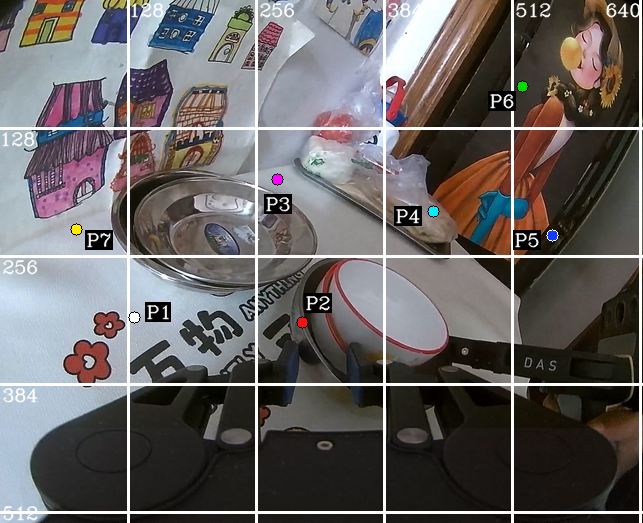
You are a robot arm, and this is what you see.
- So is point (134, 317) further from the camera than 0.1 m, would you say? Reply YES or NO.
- YES.
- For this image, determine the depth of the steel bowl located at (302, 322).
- 0.159 m.
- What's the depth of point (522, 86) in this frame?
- 0.625 m.
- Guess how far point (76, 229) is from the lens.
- 0.186 m.
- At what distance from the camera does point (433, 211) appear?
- 0.464 m.
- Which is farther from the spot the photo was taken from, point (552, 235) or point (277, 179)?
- Point (552, 235).
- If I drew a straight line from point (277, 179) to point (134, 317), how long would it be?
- 0.311 m.
